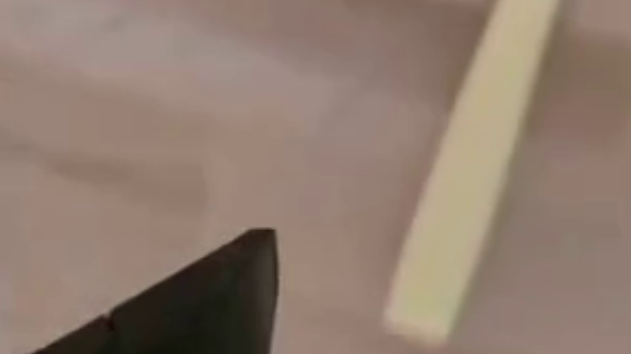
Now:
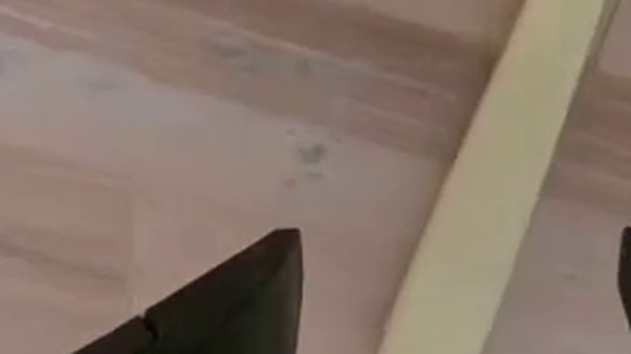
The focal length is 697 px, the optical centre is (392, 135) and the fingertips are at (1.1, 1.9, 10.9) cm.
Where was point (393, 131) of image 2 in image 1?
[407, 79]
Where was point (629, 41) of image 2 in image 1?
[591, 2]
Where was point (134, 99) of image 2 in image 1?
[214, 54]
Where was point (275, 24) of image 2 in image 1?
out of view
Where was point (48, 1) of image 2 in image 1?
out of view
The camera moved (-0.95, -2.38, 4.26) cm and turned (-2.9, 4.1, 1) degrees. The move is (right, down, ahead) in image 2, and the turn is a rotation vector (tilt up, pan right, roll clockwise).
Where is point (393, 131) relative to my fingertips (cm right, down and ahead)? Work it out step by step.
Same point in image 1: (407, 79)
Lens distortion: small
Without the rotation = (407, 79) rotated by (2.9, -4.1, -1) degrees = (356, 43)
Disparity in y = 43 - 131 = -88 px
Pixels from centre = 43 - 135 = -92 px
Depth = (focal length * move down - pixels from centre * move ahead) / disparity = (697 * (-2.38) - (-92) * 4.26) / (-88) = (-1658.86 - (-391.92)) / (-88) = -1266.94 / (-88) = 14.4 cm
Right of the camera = (x - centre x) * depth / focal length = (393 - 392) * 14.4 / 697 = 0.0 cm
Down from the camera = (y - centre y) * depth / focal length = (131 - 135) * 14.4 / 697 = -0.1 cm
Offset = (right, down, depth) - fingertips = (0.0, -0.1, 14.4) - (1.1, 1.9, 10.9) = (-1.1, -2.0, 3.5) cm
If I closed now, would that point be between the fingertips? no
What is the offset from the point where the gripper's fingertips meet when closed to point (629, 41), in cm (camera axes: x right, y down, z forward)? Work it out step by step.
Same point in image 1: (591, 2)
Lens distortion: small
Without the rotation = (591, 2) rotated by (2.9, -4.1, -1) degrees = (537, -35)
Disparity in x = 537 - 629 = -92 px
Pixels from centre = 537 - 392 = 145 px
Depth = (focal length * move right - pixels from centre * move ahead) / disparity = (697 * (-0.95) - 145 * 4.26) / (-92) = (-662.15 - 617.7) / (-92) = -1279.85 / (-92) = 13.9 cm
Right of the camera = (x - centre x) * depth / focal length = (629 - 392) * 13.9 / 697 = 4.7 cm
Down from the camera = (y - centre y) * depth / focal length = (41 - 135) * 13.9 / 697 = -1.9 cm
Offset = (right, down, depth) - fingertips = (4.7, -1.9, 13.9) - (1.1, 1.9, 10.9) = (3.6, -3.8, 3.0) cm
If I closed now, would that point be between the fingertips? no
